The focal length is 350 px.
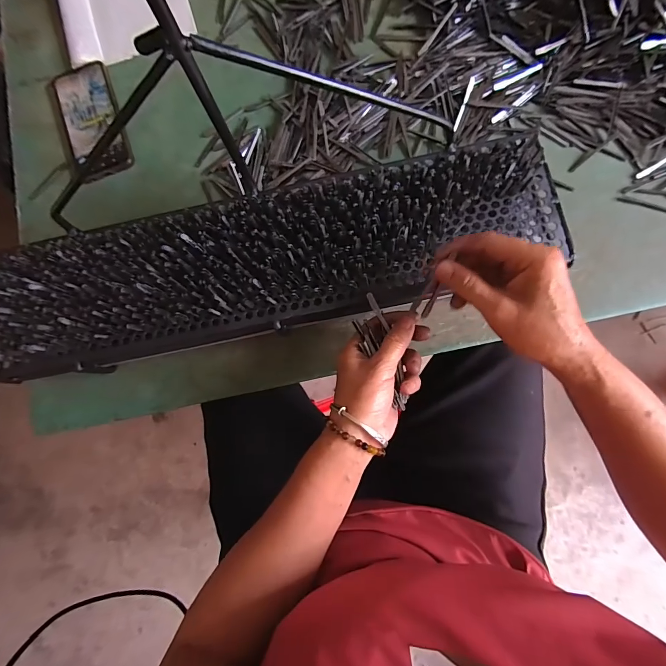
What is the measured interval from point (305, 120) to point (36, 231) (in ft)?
1.261

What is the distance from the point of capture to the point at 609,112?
0.415 m

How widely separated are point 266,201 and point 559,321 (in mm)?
278

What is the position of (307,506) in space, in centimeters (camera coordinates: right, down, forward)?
(-2.0, 13.7, 27.6)

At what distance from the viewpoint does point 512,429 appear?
42.3 cm

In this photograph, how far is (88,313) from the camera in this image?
0.344 meters

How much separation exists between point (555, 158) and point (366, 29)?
29.9cm

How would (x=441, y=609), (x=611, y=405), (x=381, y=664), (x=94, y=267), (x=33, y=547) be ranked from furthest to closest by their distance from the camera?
1. (x=33, y=547)
2. (x=94, y=267)
3. (x=611, y=405)
4. (x=441, y=609)
5. (x=381, y=664)

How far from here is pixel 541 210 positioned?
34.4 cm

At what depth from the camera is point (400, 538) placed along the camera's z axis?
32.5 centimetres

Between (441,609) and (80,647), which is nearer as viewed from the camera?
(441,609)

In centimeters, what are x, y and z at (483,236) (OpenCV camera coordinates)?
(11.4, -7.2, 26.3)

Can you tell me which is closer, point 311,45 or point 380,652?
point 380,652

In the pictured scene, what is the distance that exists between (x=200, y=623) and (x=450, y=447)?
0.306m

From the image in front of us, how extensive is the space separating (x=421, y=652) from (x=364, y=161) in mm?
456

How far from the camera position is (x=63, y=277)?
354mm

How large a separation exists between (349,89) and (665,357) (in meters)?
1.152

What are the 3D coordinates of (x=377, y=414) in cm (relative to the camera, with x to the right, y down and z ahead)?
(3.7, 6.7, 28.6)

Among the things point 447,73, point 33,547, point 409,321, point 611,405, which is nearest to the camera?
point 611,405

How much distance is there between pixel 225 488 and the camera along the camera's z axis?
468 mm

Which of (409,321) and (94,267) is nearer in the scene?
(409,321)

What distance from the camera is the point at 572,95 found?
0.416 metres

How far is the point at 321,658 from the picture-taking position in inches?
7.90
